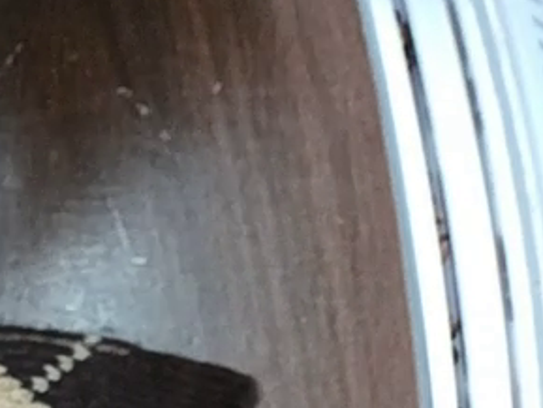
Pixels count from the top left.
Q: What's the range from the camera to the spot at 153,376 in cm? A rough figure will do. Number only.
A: 11
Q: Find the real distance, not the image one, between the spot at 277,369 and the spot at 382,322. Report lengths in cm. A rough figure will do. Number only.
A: 3
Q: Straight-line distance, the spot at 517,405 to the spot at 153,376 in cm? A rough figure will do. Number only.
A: 13
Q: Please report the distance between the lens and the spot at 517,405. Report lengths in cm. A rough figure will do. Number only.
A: 18
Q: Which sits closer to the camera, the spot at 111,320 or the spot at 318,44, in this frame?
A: spot at 111,320
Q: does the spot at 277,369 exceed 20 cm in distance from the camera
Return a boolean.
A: False
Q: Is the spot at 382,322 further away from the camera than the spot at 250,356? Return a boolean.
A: True
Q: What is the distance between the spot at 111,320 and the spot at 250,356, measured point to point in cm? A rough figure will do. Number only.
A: 3
